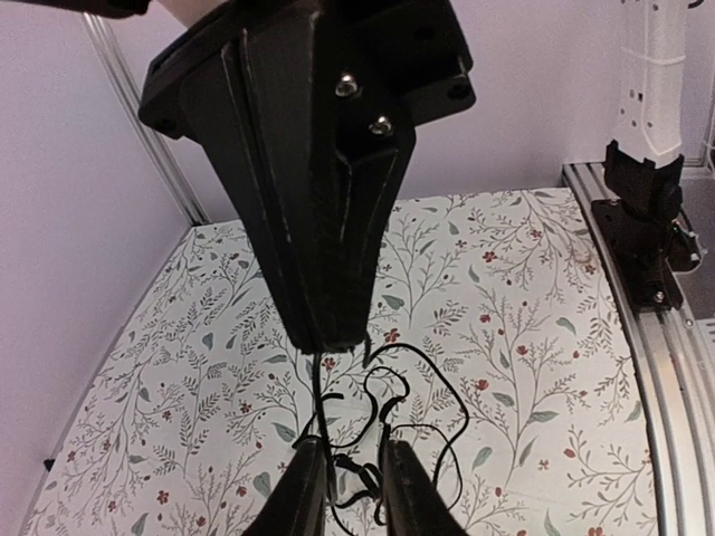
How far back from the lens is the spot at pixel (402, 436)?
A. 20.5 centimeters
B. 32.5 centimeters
B
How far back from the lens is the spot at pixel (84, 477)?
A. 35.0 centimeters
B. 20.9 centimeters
A
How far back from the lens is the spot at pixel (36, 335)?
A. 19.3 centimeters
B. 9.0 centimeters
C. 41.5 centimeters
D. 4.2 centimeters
C
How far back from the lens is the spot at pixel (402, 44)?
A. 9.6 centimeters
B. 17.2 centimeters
A
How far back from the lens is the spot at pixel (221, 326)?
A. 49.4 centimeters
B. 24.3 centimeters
A
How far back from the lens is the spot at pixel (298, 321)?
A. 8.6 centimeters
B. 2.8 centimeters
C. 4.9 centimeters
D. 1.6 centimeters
A
